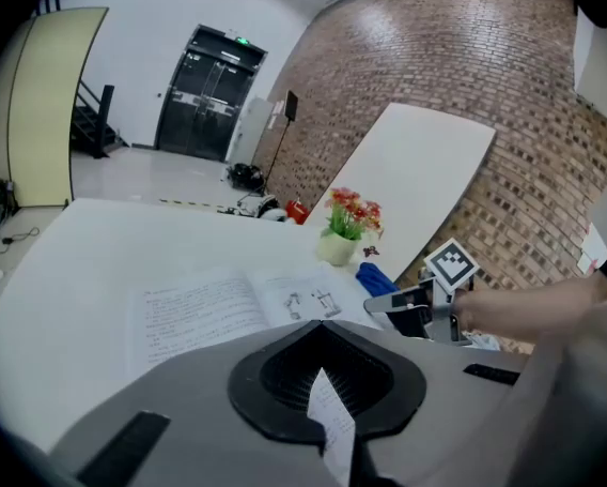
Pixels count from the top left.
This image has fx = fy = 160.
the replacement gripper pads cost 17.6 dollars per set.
Judging from the image, how far is point (330, 246) from point (378, 160) in m? No need to be exact.
Straight line: 1.00 m.
Which is further off, point (378, 160) or the book at (219, 306)?
Point (378, 160) is further away.
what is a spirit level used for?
it's used to check whether a surface is perfectly horizontal or vertical.
Which one's further back, point (337, 137) or point (330, 246)?
The farther one is point (337, 137).
Between point (440, 177) and the book at (219, 306), how far is it in m? No need to be exact.
I get 1.14 m.
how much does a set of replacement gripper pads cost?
a set costs 17.6 dollars.
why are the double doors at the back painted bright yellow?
they're actually dark, not yellow
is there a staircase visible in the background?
yes, on the left
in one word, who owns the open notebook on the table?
unknown
